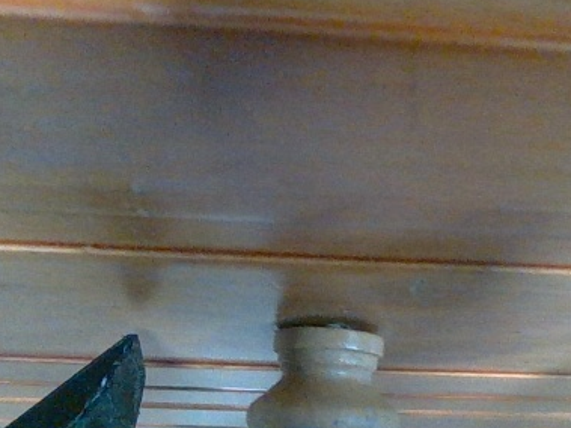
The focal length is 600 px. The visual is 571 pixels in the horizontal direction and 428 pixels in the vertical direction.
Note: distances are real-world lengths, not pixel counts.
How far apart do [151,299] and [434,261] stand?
45mm

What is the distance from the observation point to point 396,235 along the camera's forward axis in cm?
6.8

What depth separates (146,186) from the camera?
2.52 inches

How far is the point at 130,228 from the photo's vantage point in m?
0.072

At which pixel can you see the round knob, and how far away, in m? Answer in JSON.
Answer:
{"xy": [320, 398], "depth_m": 0.091}

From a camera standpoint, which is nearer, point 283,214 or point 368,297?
point 283,214

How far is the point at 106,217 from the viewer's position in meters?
0.070

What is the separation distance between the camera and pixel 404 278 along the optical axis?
8.0 centimetres

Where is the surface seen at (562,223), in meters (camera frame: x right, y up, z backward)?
(0.031, -0.001, -0.065)

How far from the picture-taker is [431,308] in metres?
0.091

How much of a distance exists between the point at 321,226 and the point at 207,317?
0.131 feet

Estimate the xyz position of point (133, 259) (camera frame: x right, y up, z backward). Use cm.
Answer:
(-2.0, -0.6, -8.1)

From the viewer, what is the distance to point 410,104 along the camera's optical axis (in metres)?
0.054

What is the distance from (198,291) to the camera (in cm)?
9.0

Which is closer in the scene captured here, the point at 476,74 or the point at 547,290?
the point at 476,74

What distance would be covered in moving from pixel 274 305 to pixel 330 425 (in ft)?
0.066
